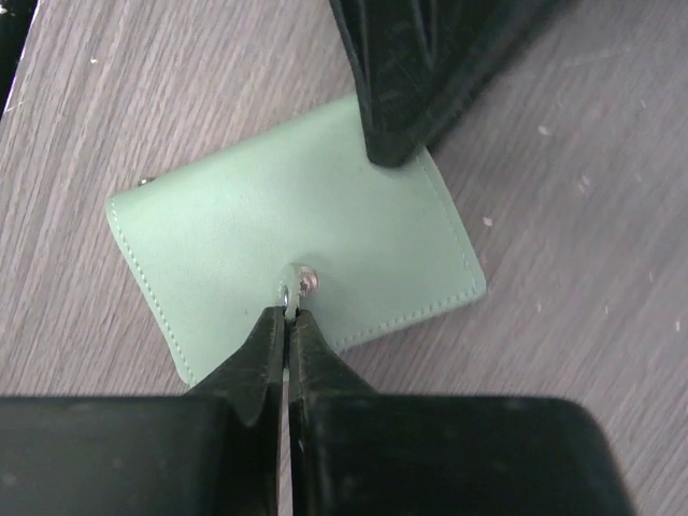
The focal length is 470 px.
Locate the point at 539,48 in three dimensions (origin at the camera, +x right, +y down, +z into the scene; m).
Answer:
(0.063, -0.068, 0.159)

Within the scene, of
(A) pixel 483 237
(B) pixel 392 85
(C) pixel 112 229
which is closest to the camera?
(B) pixel 392 85

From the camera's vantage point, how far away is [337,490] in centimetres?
3.2

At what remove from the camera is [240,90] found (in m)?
0.156

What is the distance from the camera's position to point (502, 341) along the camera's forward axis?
0.579ft

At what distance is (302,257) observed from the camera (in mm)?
151

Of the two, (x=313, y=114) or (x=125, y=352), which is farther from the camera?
(x=125, y=352)

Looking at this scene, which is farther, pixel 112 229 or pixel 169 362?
pixel 169 362

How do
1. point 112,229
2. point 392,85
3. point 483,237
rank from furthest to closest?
point 483,237
point 112,229
point 392,85

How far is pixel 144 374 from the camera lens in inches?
6.83

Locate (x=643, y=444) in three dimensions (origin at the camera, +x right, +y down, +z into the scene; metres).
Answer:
(0.112, 0.071, 0.186)

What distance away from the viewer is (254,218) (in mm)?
149

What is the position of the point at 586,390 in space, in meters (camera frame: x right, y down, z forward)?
(0.089, 0.049, 0.181)

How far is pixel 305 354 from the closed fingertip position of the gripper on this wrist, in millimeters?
47

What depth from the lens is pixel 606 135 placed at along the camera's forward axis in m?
0.165

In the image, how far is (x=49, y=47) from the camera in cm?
15.1

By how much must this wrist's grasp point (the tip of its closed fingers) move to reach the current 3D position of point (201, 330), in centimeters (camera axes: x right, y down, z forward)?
(-2.9, 0.5, 0.5)

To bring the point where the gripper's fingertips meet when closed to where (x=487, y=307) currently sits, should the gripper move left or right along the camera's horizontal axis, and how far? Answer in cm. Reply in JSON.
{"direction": "right", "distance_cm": 7.0}

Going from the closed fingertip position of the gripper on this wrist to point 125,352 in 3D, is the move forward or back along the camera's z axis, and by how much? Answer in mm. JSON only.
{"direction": "forward", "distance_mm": 24}

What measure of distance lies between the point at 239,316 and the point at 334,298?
32mm

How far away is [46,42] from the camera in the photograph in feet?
0.493

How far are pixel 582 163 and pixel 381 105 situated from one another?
0.257 ft

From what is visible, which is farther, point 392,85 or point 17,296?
point 17,296

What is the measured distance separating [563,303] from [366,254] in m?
0.077

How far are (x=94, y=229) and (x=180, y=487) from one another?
6.19 inches

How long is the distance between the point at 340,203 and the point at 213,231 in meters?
0.042

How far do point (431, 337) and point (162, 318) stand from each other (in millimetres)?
96
